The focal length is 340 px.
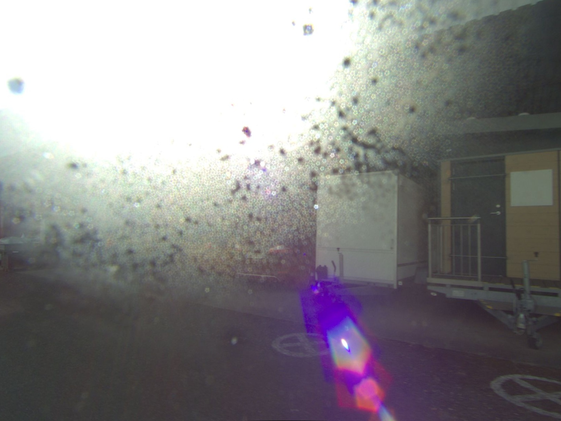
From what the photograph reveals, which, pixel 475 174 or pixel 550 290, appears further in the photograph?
pixel 475 174

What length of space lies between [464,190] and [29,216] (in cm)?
1699

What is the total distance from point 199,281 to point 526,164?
25.3 feet

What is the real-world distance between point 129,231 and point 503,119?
10.3 metres

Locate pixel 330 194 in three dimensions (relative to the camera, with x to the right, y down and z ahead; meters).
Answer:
(0.95, -0.29, 6.51)

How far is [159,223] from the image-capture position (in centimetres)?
1196

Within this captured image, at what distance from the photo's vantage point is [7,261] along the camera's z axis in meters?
11.4

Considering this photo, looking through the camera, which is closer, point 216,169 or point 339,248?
point 339,248

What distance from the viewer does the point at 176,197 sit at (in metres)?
25.0

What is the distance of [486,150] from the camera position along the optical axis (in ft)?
19.3

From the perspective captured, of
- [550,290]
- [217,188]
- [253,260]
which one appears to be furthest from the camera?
[217,188]

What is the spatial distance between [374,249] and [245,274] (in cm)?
316

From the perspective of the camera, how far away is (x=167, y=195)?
29.7 m

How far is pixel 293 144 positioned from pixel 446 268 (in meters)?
9.42

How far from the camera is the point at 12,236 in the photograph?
1387 centimetres

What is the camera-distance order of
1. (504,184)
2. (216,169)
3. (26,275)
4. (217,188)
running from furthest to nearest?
(217,188) → (216,169) → (26,275) → (504,184)

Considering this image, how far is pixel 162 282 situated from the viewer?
9.02 metres

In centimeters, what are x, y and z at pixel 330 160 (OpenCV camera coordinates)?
(240, -228, 1644)

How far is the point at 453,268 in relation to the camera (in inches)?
238

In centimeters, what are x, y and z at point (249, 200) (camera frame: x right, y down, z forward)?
(-222, -70, 2474)

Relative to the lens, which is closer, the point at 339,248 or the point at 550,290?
the point at 550,290

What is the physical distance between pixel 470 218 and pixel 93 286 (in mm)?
8461

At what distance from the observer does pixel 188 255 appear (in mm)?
10463
